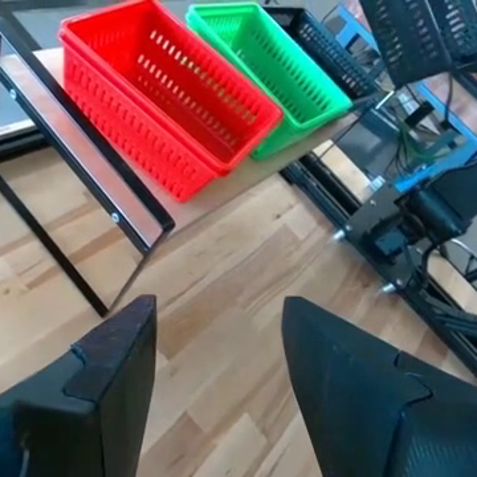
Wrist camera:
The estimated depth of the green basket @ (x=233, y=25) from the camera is eighteen inches.
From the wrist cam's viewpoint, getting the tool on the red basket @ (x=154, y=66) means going up.
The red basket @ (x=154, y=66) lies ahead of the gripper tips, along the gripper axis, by twelve inches.
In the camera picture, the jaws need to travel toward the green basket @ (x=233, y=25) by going up.
